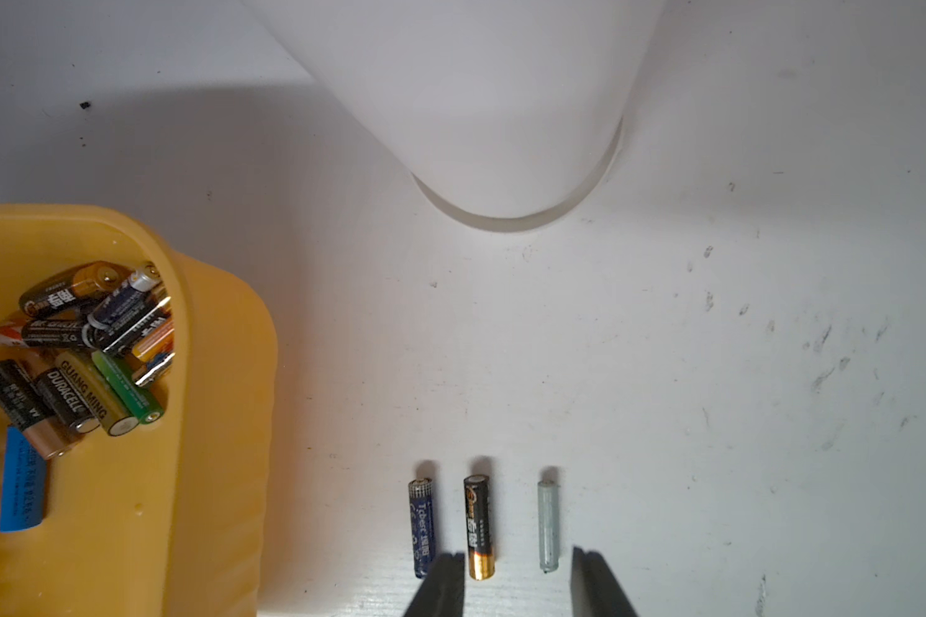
how to center the jaws on the shallow yellow plastic storage box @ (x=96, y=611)? left or right, up or down, how much
Answer in a sentence. Lining the jaws up with the shallow yellow plastic storage box requires a translation of 24.8 centimetres to the left and 15.9 centimetres down.
How far apart sideways are the gripper tips and the blue battery @ (x=22, y=508), and in what direction? Answer in a sentence. Compared with the fingertips, the blue battery @ (x=22, y=508) sits off to the side by 27.8 centimetres to the left.
how far to the slim silver battery @ (x=547, y=490) from the fingertips
Answer in a sentence. The separation between the fingertips and the slim silver battery @ (x=547, y=490) measures 13.2 centimetres.
Report fingertip-to-black-and-copper battery @ (x=477, y=495) range. Answer in a sentence. From the end effector fingertips to the black-and-copper battery @ (x=477, y=495) it is 13.2 centimetres.
After going 25 centimetres forward, am I still short of the blue battery @ (x=22, y=508)? (yes/no) No
If the end effector travels 5 centimetres straight along where it's pointed, does it stop short of the shallow yellow plastic storage box? (yes/no) Yes
